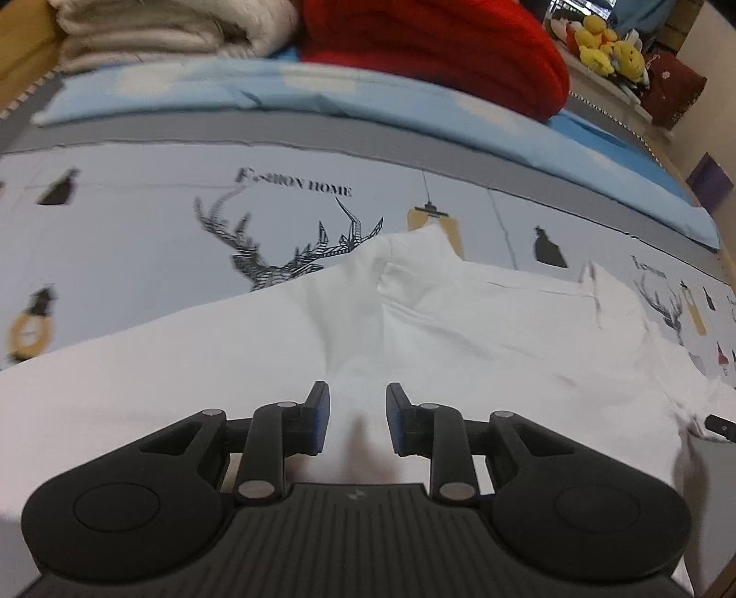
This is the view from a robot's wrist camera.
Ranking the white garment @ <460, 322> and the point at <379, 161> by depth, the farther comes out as the point at <379, 161>.
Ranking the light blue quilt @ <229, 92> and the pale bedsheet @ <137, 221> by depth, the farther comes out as the light blue quilt.
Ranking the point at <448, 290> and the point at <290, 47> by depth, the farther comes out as the point at <290, 47>.
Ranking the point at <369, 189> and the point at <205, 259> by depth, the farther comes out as the point at <369, 189>.
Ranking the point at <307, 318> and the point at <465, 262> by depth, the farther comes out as the point at <465, 262>.
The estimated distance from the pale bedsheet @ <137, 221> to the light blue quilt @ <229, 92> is 255 millimeters.
